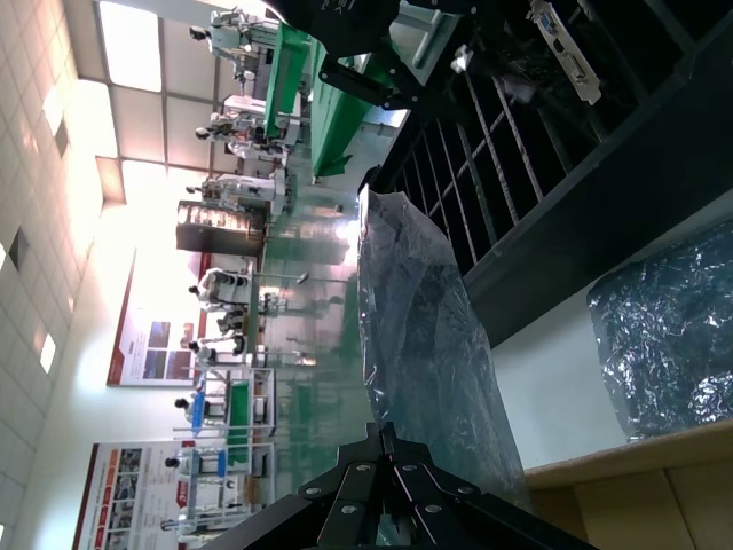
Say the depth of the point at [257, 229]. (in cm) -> 715.9 cm.
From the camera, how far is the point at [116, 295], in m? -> 7.264 m.
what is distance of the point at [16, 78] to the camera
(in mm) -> 4910 mm.
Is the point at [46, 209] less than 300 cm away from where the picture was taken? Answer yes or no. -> No.
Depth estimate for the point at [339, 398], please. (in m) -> 3.930 m.
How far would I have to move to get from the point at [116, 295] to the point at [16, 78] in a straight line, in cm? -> 344.3 cm.
